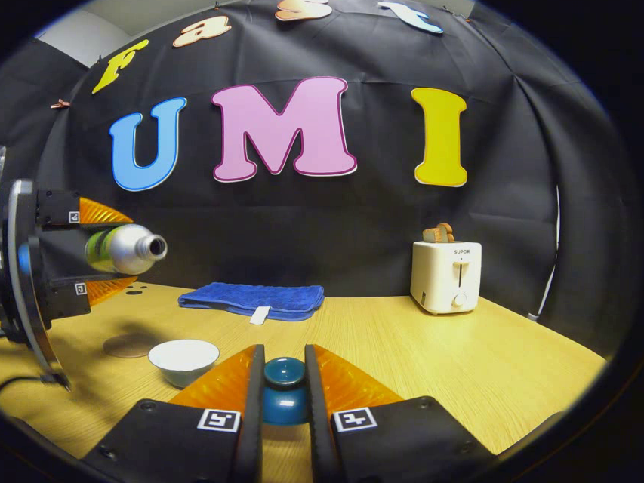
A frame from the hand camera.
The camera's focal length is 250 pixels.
is the teacup lid at (283, 395) further away than 180 mm from cam -> No
Identify the one closer to the camera: pixel (368, 362) or pixel (309, 317). -> Pixel (368, 362)
Could you check which is nearer to the camera, pixel (181, 106) or pixel (402, 373)? -> Pixel (402, 373)
Guess how far pixel (343, 308) is from the lens. -> 530 mm
How much distance separates the camera from pixel (369, 163)? -> 523 mm
For the log: distance between pixel (355, 137) and pixel (181, 106)? -> 494 mm
